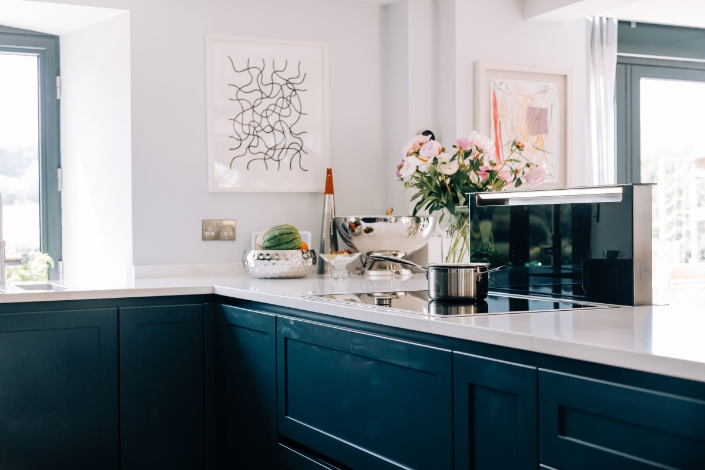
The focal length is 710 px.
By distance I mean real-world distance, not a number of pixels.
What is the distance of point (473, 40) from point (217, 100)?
123 cm

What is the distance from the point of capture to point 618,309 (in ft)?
5.54

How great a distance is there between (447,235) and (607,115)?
1.91m

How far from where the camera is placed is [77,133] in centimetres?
339

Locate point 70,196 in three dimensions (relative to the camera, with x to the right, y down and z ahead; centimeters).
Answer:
(-137, -19, 346)

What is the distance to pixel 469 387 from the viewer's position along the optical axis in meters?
1.45

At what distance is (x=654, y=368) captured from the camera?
3.55ft

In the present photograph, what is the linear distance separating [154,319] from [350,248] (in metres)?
0.95

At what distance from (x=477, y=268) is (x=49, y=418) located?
1.51 m

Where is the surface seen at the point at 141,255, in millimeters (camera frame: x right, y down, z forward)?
(-918, 88, 3102)

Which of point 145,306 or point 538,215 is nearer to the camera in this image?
point 538,215

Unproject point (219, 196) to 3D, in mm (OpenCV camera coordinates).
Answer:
(-602, -174, 3227)

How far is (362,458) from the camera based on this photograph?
1.76 metres

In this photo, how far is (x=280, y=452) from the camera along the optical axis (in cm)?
219

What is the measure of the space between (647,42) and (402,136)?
187cm

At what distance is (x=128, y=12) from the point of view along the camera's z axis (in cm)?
308

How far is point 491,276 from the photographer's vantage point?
2.17 meters

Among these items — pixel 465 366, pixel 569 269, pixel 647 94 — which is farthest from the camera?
pixel 647 94

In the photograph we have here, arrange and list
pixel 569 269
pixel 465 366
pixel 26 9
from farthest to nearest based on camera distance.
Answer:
pixel 26 9 → pixel 569 269 → pixel 465 366

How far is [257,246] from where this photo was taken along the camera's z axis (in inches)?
122

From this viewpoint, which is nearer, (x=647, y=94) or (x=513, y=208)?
(x=513, y=208)

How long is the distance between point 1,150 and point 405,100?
6.42ft
